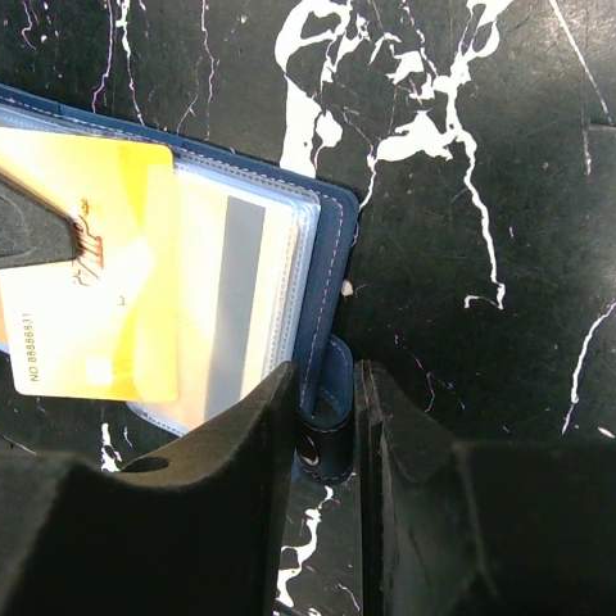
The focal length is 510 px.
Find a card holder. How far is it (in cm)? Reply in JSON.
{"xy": [322, 358], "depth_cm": 15.2}
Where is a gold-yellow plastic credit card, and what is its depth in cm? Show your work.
Pixel: (91, 321)
Edges: (79, 136), (79, 397)
Size in the image = 397 − 136 = 261 px
Physical size ≈ 8.4 cm
Distance = focal length × physical size ÷ size in the image = 510 × 8.4 ÷ 261 = 16.4 cm
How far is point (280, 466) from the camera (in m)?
0.105
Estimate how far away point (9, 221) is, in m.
0.141
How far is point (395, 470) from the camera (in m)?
0.067
